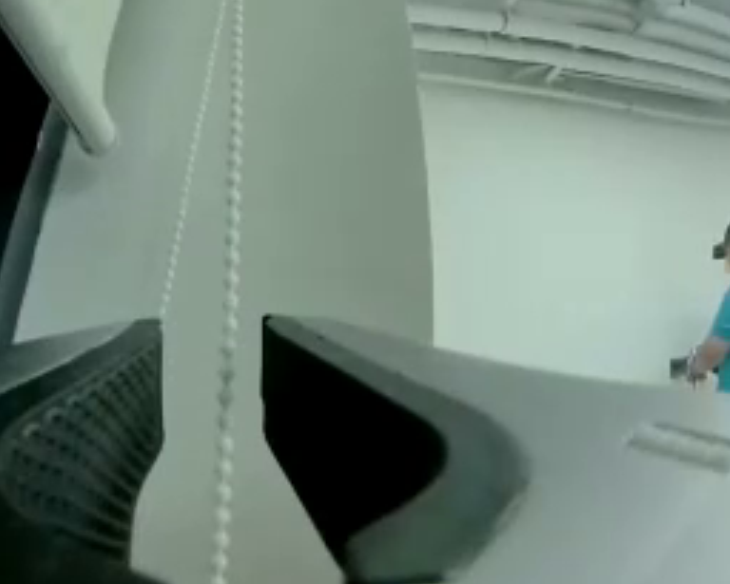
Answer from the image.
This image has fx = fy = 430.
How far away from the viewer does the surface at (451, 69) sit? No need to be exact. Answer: roughly 207 cm
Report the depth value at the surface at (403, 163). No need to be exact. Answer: roughly 27 cm
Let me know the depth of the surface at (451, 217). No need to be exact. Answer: roughly 216 cm
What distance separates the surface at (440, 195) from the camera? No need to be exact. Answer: roughly 214 cm
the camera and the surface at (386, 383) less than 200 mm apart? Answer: yep
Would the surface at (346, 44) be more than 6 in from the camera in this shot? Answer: yep
